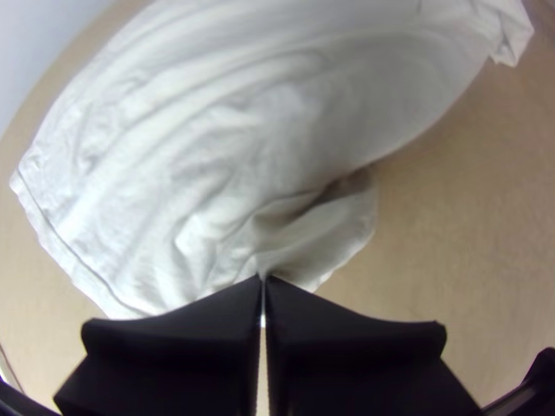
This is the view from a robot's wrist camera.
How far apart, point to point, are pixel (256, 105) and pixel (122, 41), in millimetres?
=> 212
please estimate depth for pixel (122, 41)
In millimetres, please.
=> 227
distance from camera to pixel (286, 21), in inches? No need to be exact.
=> 8
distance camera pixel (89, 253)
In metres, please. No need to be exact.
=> 0.18
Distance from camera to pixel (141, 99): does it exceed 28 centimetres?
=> No.
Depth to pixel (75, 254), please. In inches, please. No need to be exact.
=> 7
